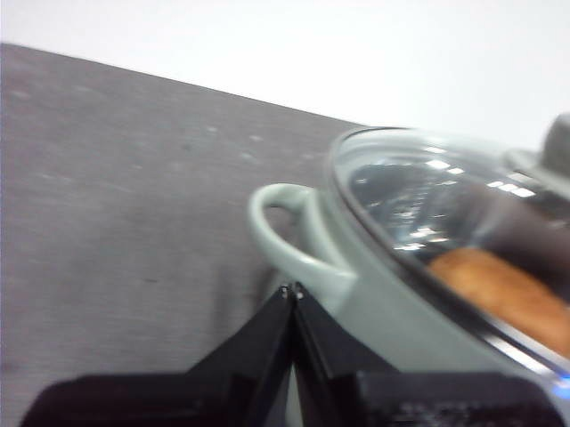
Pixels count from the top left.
Prompt: Quick one: depth of point 479,269, in centimeters?
Response: 25.9 cm.

Prompt: Quick one: depth of point 345,260, in centimeters?
Response: 17.4 cm.

Prompt: Quick one: depth of point 356,169, in centimeters?
Response: 25.3 cm.

Prompt: Quick one: depth of point 337,305, in centimeters?
Response: 17.2 cm.

Prompt: Quick one: depth of point 191,133, in centimeters?
Response: 54.5 cm.

Prompt: Quick one: depth of point 538,50, in centimeters?
Response: 76.6 cm.

Prompt: How far off is point 527,322 from whoever took this picture, in centimeters?
Response: 22.2 cm.

